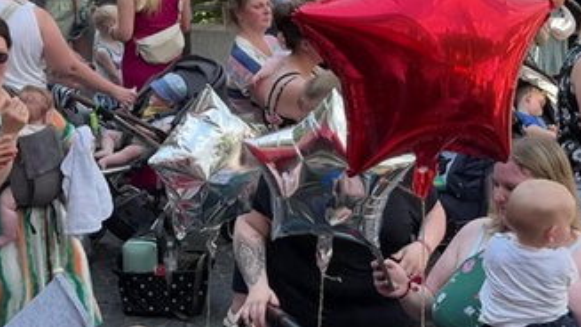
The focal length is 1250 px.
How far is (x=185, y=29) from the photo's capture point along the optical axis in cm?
851

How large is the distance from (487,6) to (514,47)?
0.55 ft

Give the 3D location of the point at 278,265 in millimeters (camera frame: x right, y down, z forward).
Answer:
(-42, 353, 4328)

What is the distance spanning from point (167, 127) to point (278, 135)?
266 centimetres

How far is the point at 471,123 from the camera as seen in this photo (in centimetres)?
365

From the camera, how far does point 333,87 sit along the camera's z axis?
4358 millimetres

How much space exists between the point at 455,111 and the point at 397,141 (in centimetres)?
19

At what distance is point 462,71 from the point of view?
11.7 feet

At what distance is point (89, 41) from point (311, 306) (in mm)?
6188

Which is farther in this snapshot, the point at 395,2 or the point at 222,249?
the point at 222,249

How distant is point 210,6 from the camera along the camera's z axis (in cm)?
1067

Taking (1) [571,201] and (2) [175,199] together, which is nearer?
(1) [571,201]

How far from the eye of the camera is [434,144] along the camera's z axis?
3709 mm

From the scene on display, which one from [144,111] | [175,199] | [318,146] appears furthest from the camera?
[144,111]

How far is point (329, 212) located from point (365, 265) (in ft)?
0.88

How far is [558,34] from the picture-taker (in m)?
7.94

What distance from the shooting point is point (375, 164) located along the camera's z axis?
12.2 feet

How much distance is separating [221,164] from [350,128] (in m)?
1.50

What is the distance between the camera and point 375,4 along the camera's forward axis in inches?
137

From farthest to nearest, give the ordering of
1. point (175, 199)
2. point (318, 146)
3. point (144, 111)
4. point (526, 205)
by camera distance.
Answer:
1. point (144, 111)
2. point (175, 199)
3. point (318, 146)
4. point (526, 205)

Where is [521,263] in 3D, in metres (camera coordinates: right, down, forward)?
(0.63, 0.28, 3.42)

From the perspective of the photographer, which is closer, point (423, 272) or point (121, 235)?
point (423, 272)

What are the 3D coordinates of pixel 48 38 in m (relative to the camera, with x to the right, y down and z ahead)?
(-1.22, -0.64, 6.39)
